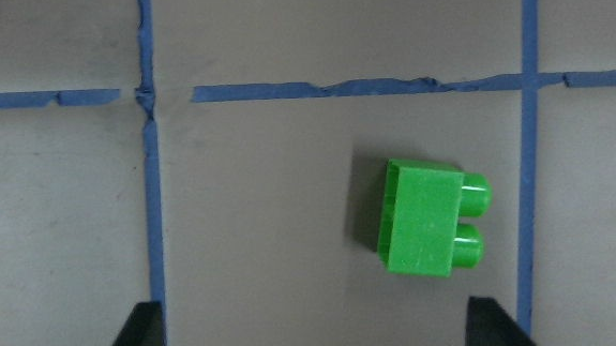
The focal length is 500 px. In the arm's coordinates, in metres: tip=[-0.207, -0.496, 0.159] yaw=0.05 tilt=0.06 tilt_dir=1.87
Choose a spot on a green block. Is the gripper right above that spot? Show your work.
Green block: pixel (424, 239)
Spot straight below the gripper: (299, 213)
Error right in the picture ≈ 0.072 m
Error up in the picture ≈ -0.010 m
Picture right, in the arm's axes = (cos(yaw), sin(yaw)) = (cos(0.05), sin(0.05)) = (0.999, 0.050)
Picture up, in the arm's axes = (-sin(yaw), cos(yaw)) = (-0.050, 0.999)
Move = error right × picture right + error up × picture up = 0.072 × (0.999, 0.050) + (-0.010) × (-0.050, 0.999) = (0.072, -0.006) m
Goal = tip + move = (-0.207, -0.496) + (0.072, -0.006) = (-0.135, -0.502) m
Length of the move = √(0.072² + (-0.006)²) = 0.072 m
Lined up (within 0.02 m)? 0.072 ≥ 0.02, so no
